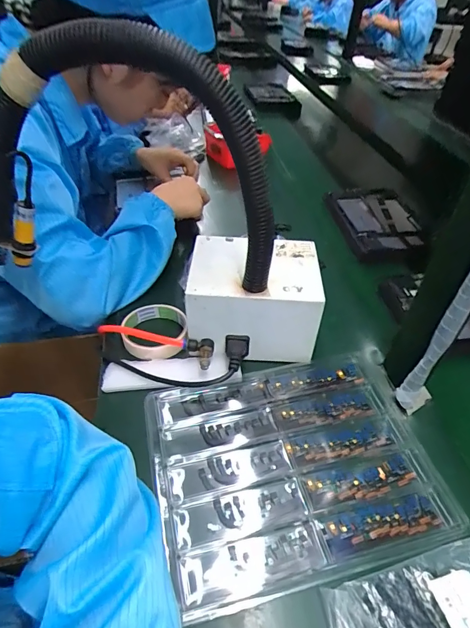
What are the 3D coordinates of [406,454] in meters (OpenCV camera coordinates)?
(0.180, 0.148, 0.394)

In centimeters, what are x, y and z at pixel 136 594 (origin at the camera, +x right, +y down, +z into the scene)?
(-6.5, 18.7, 24.6)

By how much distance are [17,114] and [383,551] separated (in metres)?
0.488

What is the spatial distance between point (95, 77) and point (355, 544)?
0.658 meters

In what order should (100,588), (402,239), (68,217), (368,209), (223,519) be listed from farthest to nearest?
1. (368,209)
2. (402,239)
3. (68,217)
4. (223,519)
5. (100,588)

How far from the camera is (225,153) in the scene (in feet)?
3.429

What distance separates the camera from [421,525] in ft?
1.130

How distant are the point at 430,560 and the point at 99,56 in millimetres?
502

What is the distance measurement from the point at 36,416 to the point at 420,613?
1.132 feet

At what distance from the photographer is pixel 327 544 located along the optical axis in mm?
327

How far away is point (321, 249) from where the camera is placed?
735 millimetres

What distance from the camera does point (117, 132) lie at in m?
0.940

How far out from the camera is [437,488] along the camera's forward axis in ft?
1.204

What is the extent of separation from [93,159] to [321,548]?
88.0cm

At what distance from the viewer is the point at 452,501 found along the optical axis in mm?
357

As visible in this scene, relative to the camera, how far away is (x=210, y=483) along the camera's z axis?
1.208 ft

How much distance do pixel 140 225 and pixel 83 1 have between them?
263 millimetres

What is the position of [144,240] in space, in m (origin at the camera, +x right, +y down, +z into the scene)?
(-0.134, -0.108, 0.585)

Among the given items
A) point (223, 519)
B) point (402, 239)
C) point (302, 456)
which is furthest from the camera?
point (402, 239)

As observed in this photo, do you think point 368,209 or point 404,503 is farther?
point 368,209

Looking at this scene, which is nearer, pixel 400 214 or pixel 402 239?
pixel 402 239

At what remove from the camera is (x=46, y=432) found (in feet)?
0.995

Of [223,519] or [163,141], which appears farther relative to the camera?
[163,141]
